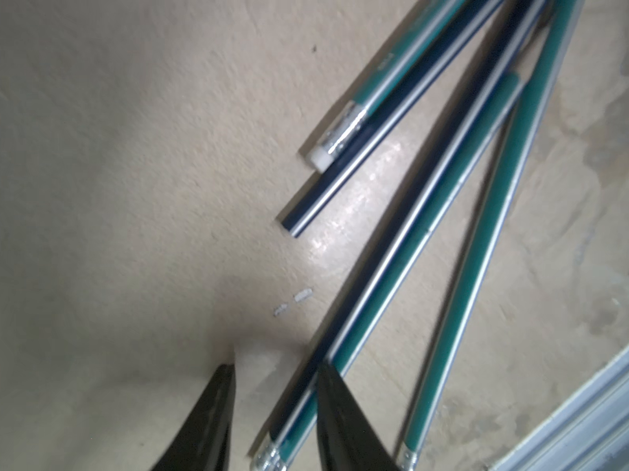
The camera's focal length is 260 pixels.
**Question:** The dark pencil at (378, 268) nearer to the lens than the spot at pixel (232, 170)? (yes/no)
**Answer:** No

